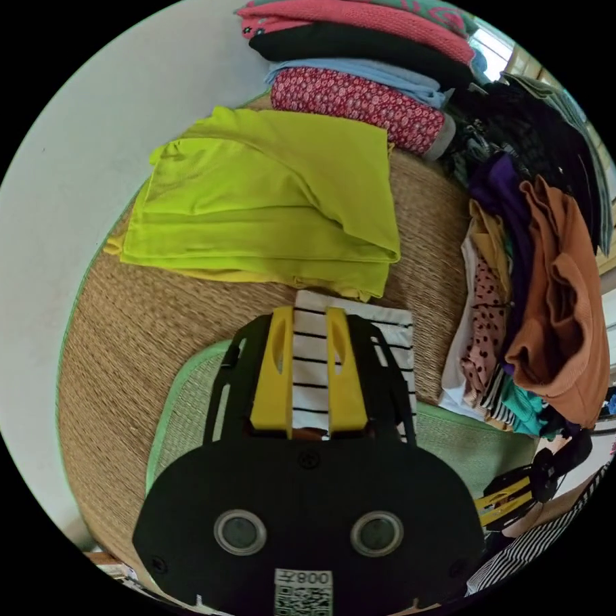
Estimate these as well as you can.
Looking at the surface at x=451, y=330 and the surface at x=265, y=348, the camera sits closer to the surface at x=265, y=348.
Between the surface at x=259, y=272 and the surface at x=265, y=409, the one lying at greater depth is the surface at x=259, y=272.
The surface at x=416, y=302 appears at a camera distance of 0.17 m.
